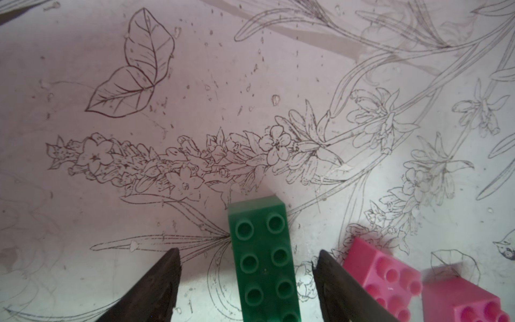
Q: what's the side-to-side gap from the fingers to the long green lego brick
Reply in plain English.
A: It comes to 0.7 cm right.
